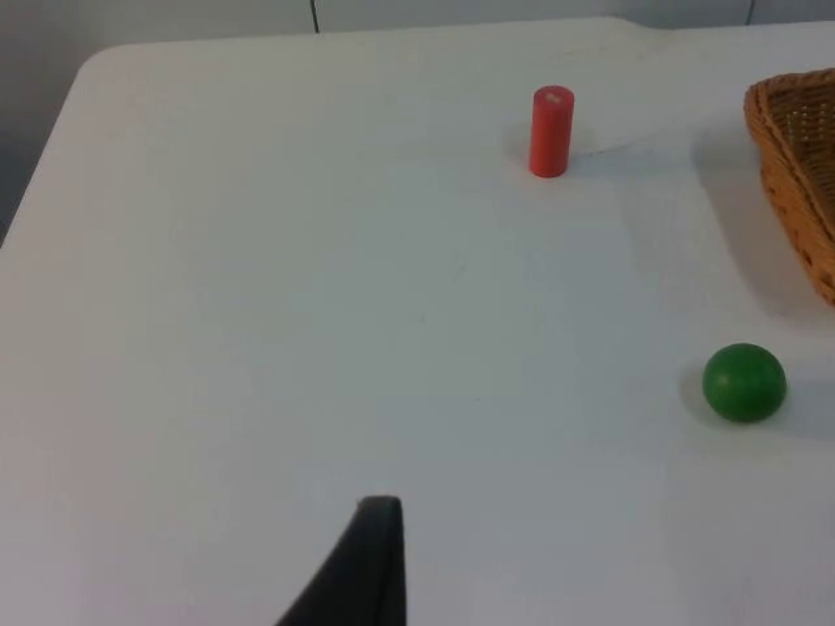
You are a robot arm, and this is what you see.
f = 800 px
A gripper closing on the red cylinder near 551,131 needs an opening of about 28 millimetres.
